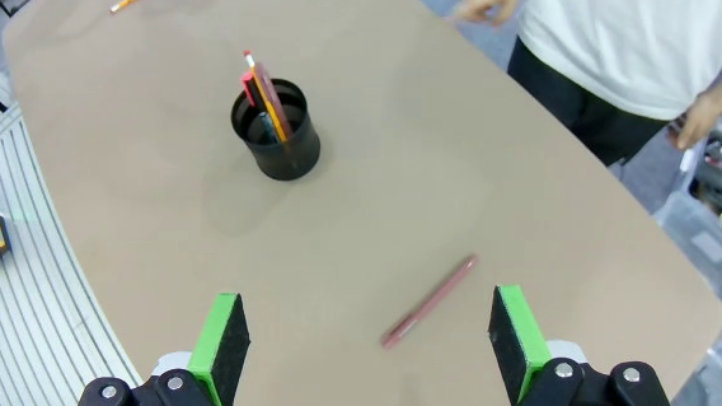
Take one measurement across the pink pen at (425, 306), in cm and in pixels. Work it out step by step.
Physical span ≈ 14.1 cm
Endpoints: (383, 346), (477, 257)
Apparent span = √((477 − 383)² + (346 − 257)²) = 129 px
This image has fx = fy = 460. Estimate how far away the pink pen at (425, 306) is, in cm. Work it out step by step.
Distance from the camera = focal length × physical span / apparent span = 460 × 14.1 / 129 = 50.3 cm
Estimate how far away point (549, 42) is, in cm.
67.7
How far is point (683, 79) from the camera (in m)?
0.555
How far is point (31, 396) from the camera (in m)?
0.579
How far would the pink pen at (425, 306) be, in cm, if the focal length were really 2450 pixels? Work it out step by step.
Distance from the camera = focal length × physical span / apparent span = 2450 × 14.1 / 129 = 267.8 cm
